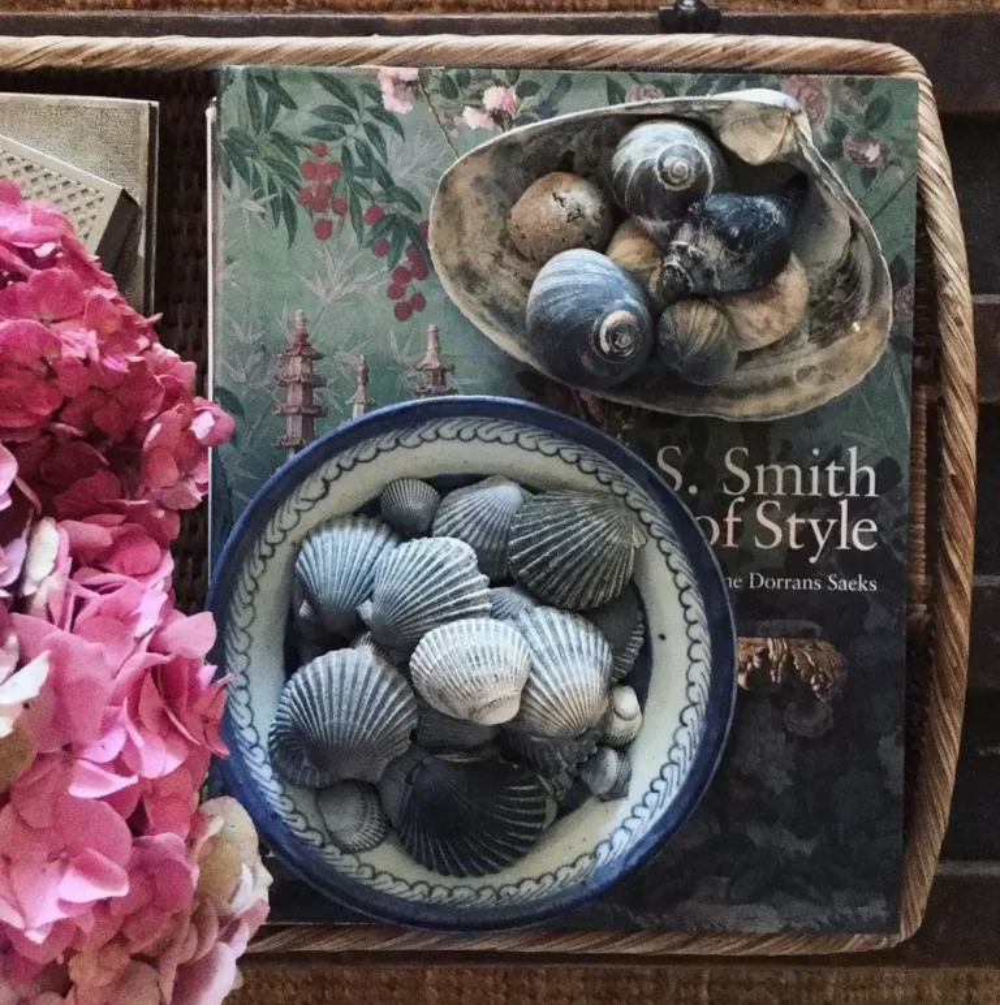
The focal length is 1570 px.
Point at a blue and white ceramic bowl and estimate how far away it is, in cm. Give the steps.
Pixel: (659, 674)
Endpoints: (304, 452), (647, 854)
Size in pixels = √((647 - 304)² + (854 - 452)²) = 528 px
Physical size ≈ 16.8 cm
Distance from the camera = focal length × physical size / size in pixels = 1570 × 16.8 / 528 = 50.0 cm
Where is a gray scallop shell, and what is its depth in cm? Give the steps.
Pixel: (472, 815)
Endpoints: (400, 824), (550, 806)
Size in pixels = √((550 - 400)² + (824 - 806)²) = 151 px
Physical size ≈ 4.7 cm
Distance from the camera = focal length × physical size / size in pixels = 1570 × 4.7 / 151 = 48.9 cm
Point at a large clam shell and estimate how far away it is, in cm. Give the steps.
Pixel: (746, 145)
Endpoints: (438, 188), (891, 305)
Size in pixels = √((891 - 438)² + (305 - 188)²) = 468 px
Physical size ≈ 15.6 cm
Distance from the camera = focal length × physical size / size in pixels = 1570 × 15.6 / 468 = 52.3 cm
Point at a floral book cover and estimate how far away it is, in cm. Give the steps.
Pixel: (738, 478)
Endpoints: (289, 68), (895, 927)
Size in pixels = √((895 - 289)² + (927 - 68)²) = 1051 px
Physical size ≈ 35.7 cm
Distance from the camera = focal length × physical size / size in pixels = 1570 × 35.7 / 1051 = 53.3 cm
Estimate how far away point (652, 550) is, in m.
0.501
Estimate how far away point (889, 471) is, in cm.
53.5
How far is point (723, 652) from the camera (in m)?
0.492
